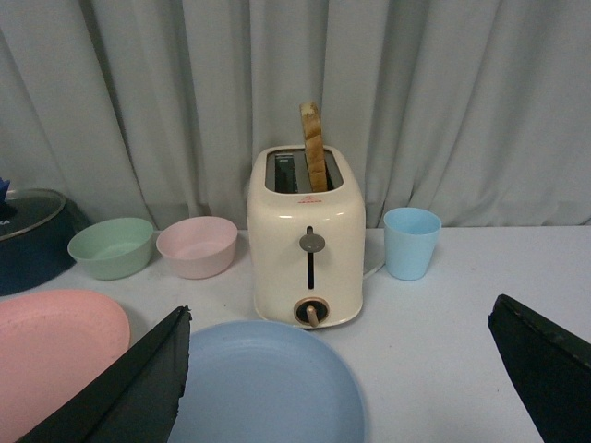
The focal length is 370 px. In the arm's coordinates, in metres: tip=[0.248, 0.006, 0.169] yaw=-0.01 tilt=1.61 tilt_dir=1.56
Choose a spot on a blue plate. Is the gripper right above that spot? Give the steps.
Blue plate: at (265, 382)
Where the gripper would land: below the picture
Error right in the picture ~ -0.048 m
Error up in the picture ~ 0.176 m
Picture right, in the arm's axes = (cos(yaw), sin(yaw)) = (cos(-0.01), sin(-0.01)) = (1.000, -0.010)
Picture up, in the arm's axes = (-sin(yaw), cos(yaw)) = (0.010, 1.000)
Move = error right * picture right + error up * picture up = -0.048 * (1.000, -0.010) + 0.176 * (0.010, 1.000) = (-0.046, 0.176) m
New position = tip + move = (0.248, 0.006) + (-0.046, 0.176) = (0.202, 0.182) m
Distance to move = sqrt((-0.046)**2 + 0.176**2) = 0.182 m
Lined up (within 0.02 m)? 0.182 >= 0.02, so no
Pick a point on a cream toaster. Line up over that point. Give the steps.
Cream toaster: at (307, 234)
Where the gripper would land: below the picture
Error right in the picture ~ -0.002 m
Error up in the picture ~ 0.229 m
Picture right, in the arm's axes = (cos(yaw), sin(yaw)) = (cos(-0.01), sin(-0.01)) = (1.000, -0.010)
Picture up, in the arm's axes = (-sin(yaw), cos(yaw)) = (0.010, 1.000)
Move = error right * picture right + error up * picture up = -0.002 * (1.000, -0.010) + 0.229 * (0.010, 1.000) = (0.000, 0.229) m
New position = tip + move = (0.248, 0.006) + (0.000, 0.229) = (0.248, 0.235) m
Distance to move = sqrt(0.000**2 + 0.229**2) = 0.229 m
Lined up before moving (within 0.02 m)? 0.229 >= 0.02, so no
